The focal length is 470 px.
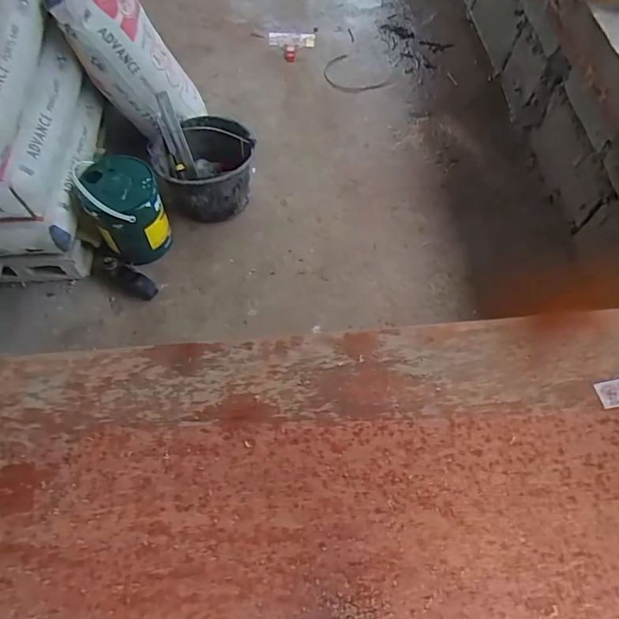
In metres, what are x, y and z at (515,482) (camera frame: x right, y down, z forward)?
(0.200, 0.168, 0.460)

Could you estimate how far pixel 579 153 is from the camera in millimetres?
1285

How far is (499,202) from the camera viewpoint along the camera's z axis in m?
1.42

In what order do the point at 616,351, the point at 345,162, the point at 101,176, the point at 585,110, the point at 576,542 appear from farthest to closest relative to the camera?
the point at 345,162 > the point at 585,110 > the point at 101,176 > the point at 616,351 > the point at 576,542

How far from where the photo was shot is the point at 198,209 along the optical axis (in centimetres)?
123.7

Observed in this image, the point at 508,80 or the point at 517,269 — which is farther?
the point at 508,80

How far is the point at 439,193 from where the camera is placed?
1.42 m

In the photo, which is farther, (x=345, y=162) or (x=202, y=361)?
(x=345, y=162)

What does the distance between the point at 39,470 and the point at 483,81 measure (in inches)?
70.52

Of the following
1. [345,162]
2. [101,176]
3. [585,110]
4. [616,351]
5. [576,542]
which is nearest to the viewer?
[576,542]

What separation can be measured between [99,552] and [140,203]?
821mm

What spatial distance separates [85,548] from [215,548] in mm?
120

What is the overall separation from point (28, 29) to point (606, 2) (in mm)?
1210

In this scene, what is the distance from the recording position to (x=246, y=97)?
5.145ft

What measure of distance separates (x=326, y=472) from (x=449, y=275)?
89.5 centimetres

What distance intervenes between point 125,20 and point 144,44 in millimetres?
70

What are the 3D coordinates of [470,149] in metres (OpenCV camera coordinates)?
(0.522, -0.520, 1.536)

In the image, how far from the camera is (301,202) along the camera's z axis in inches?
53.66

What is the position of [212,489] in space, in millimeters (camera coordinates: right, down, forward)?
(-94, 176, 461)

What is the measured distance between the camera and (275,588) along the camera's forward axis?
16.46 inches

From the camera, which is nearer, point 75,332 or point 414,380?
point 414,380

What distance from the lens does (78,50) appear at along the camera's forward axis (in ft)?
3.48

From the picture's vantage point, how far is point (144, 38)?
116.6 cm
